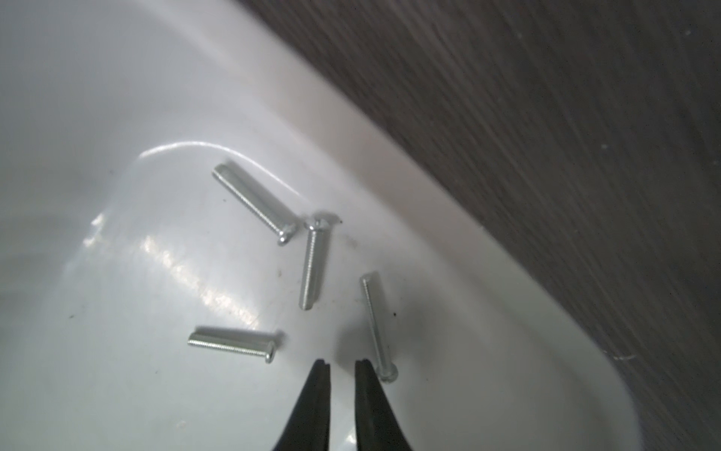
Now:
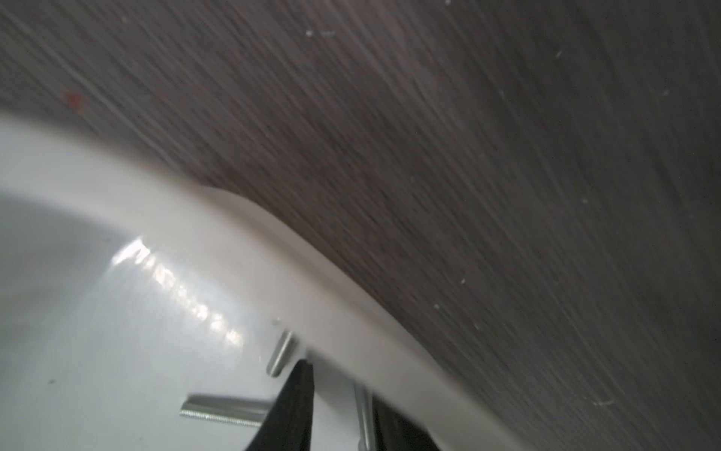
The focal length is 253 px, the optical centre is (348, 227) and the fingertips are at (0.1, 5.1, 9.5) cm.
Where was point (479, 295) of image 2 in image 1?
[498, 242]
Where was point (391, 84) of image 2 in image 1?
[411, 28]
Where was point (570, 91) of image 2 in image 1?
[589, 34]
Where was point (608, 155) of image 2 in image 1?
[628, 99]
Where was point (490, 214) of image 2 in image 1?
[509, 159]
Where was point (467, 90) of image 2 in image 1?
[485, 33]
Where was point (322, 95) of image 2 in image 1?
[344, 39]
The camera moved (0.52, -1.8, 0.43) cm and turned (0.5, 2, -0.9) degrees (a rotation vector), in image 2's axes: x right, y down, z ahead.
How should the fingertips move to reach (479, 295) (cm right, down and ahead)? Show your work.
Same point in image 1: (498, 242)
Lens distortion: small, but non-square pixels can throw off triangulation
Estimated depth: about 10.3 cm
Right of the camera: about 5.4 cm
Down from the camera: about 2.6 cm
From the fingertips = (right, down, depth) - fingertips = (5.4, 2.6, 10.3) - (0.1, 5.1, 9.5) = (5.3, -2.5, 0.8) cm
If I closed now, would that point be between the fingertips? no
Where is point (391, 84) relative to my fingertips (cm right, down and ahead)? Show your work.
Same point in image 1: (411, 28)
Lens distortion: small, but non-square pixels can throw off triangulation
Estimated depth: about 8.1 cm
Right of the camera: about 1.4 cm
Down from the camera: about -4.3 cm
From the fingertips = (right, down, depth) - fingertips = (1.4, -4.3, 8.1) - (0.1, 5.1, 9.5) = (1.3, -9.4, -1.4) cm
If I closed now, would that point be between the fingertips? no
